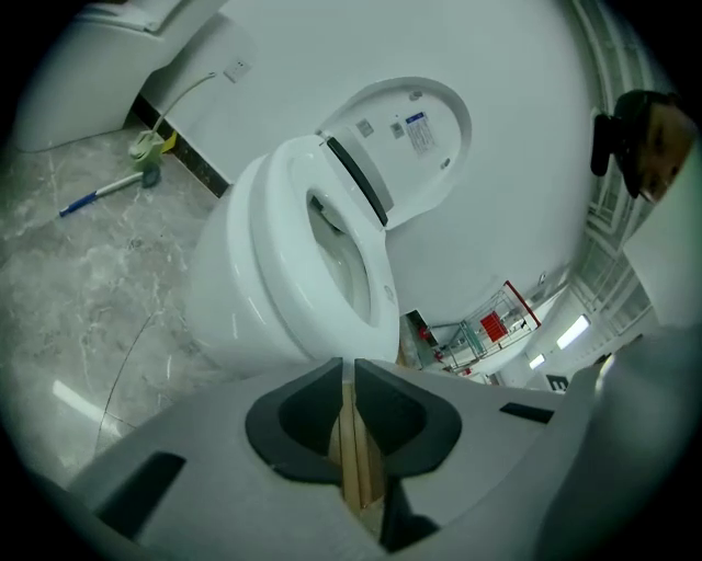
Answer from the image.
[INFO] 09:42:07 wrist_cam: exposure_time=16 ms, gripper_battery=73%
**Could you estimate how far the lid at <411, 137> is from the camera in cm? Digits only.**
42.5

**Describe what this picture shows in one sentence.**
A fisheye view from above a gripper shows a white toilet with its lid raised on a grey marbled floor, with a brush lying nearby, a shopping cart in the background and part of a person at the right edge.

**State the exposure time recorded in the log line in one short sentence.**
The exposure time is 16 ms.

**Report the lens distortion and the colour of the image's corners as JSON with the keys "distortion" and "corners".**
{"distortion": "strong fisheye", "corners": "black"}

**Of the surface at <414, 165> and the surface at <452, 289>, which one is farther from the camera?**
surface at <452, 289>

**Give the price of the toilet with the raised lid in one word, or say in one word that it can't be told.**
Unknown

**Which lies at a shorter distance from the camera: the surface at <454, 255> or the surface at <368, 157>?**
surface at <368, 157>

